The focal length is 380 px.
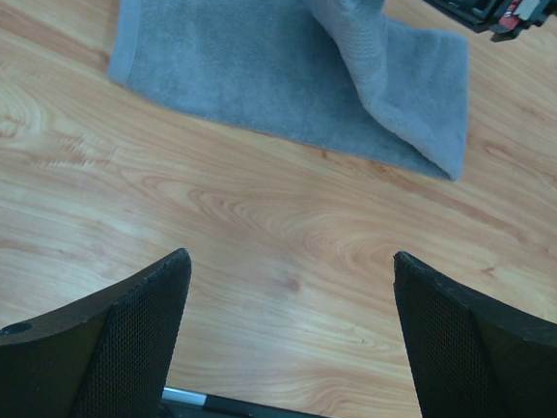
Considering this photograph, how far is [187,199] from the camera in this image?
1.159 feet

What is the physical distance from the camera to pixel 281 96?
38.5 cm

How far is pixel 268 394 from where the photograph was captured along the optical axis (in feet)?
1.18

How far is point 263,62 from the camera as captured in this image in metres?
0.38

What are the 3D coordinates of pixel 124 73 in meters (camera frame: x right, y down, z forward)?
(-0.133, -0.116, 0.328)

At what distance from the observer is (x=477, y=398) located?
3.18 inches

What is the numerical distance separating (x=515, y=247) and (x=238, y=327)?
1.224 feet

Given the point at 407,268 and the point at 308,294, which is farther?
the point at 308,294

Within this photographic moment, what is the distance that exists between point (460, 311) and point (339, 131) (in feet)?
1.09

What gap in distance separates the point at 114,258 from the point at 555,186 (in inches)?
22.45

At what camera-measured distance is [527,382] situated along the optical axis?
0.207ft

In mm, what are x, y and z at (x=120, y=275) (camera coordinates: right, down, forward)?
(-136, 58, 329)

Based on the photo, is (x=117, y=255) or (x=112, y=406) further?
(x=117, y=255)

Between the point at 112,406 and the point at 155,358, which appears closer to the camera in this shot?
the point at 112,406

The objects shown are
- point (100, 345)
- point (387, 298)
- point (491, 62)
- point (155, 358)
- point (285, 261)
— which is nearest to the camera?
point (100, 345)

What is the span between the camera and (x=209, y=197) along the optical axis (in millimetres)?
360

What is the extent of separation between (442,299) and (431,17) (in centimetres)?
47.8

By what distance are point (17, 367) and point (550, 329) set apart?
0.10 metres

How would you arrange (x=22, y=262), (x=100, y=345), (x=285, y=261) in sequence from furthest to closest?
(x=285, y=261)
(x=22, y=262)
(x=100, y=345)

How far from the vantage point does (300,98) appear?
1.282ft

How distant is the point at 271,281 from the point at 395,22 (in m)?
0.34

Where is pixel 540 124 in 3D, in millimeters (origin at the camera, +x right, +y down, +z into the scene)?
(372, -121, 514)

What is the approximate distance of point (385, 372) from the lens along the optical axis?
15.78 inches
